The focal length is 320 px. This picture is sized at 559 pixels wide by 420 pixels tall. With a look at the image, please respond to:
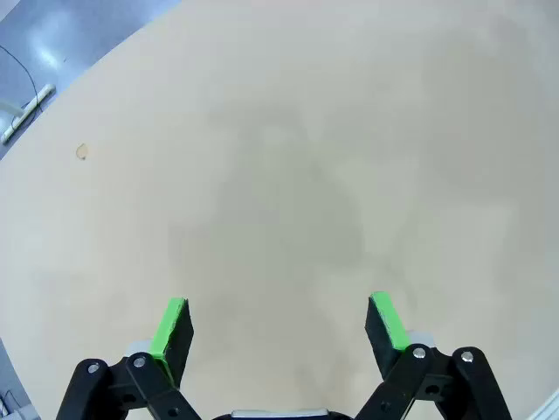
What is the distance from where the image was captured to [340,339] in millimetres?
241

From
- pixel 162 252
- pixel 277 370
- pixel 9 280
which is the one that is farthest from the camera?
pixel 9 280

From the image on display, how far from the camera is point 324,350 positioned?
0.242 metres

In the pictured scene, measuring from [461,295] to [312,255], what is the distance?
0.135 metres

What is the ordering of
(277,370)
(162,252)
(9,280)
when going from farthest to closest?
(9,280) > (162,252) > (277,370)

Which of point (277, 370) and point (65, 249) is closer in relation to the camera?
point (277, 370)

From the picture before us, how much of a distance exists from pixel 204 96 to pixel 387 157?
17.5 cm

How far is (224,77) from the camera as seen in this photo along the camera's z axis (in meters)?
0.280

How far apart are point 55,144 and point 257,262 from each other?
0.272 metres

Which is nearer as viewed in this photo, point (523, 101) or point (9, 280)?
point (523, 101)

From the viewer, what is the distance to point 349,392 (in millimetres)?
235

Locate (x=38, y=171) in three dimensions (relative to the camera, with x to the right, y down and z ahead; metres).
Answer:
(-0.283, -0.052, 0.296)

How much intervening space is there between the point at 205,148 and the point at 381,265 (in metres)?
0.180

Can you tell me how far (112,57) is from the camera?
0.991 feet

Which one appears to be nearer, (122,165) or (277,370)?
(277,370)

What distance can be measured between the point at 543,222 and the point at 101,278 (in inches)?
17.03

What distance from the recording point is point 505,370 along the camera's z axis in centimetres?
21.8

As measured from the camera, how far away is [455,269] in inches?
9.33

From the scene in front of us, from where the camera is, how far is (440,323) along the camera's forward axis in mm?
233

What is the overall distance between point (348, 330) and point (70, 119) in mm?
364

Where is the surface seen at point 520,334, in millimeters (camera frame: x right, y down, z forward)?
(227, 112, 221)

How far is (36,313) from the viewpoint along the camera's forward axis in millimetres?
277

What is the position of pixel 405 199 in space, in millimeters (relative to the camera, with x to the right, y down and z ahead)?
(105, -14, 249)
